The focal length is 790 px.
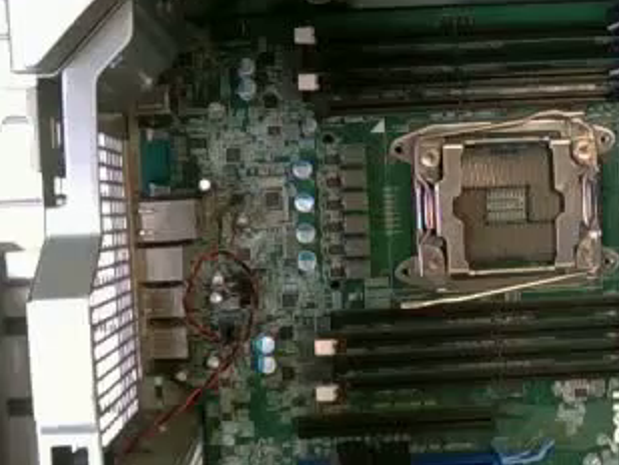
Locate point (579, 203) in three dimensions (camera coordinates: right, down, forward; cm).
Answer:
(12.1, -1.3, 35.3)

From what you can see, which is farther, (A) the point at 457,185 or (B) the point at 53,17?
(A) the point at 457,185

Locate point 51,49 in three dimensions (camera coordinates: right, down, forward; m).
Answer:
(-0.069, -0.049, 0.211)

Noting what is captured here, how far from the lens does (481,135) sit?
0.354 m

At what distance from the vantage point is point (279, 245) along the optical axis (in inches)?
14.08

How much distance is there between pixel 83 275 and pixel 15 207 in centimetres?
18.5

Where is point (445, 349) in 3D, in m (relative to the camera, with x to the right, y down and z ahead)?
(0.062, 0.053, 0.356)

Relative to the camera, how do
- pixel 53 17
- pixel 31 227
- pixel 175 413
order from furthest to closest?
pixel 31 227, pixel 175 413, pixel 53 17

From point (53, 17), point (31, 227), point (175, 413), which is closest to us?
point (53, 17)

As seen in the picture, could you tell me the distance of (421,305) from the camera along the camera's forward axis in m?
0.354

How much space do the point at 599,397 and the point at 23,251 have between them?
0.280 metres

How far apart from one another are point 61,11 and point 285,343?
0.193 meters

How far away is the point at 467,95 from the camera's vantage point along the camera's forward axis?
35.4cm

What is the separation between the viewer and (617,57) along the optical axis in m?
0.352

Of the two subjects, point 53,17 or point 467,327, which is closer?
point 53,17

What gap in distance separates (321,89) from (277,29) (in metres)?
0.037

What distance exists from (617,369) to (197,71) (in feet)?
0.766

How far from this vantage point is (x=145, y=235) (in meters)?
0.328

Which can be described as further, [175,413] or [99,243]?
[175,413]

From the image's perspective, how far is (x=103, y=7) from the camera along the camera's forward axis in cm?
21.7

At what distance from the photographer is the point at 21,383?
37.9 centimetres

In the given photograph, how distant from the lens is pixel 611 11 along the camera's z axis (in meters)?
0.350

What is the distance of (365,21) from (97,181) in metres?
0.176
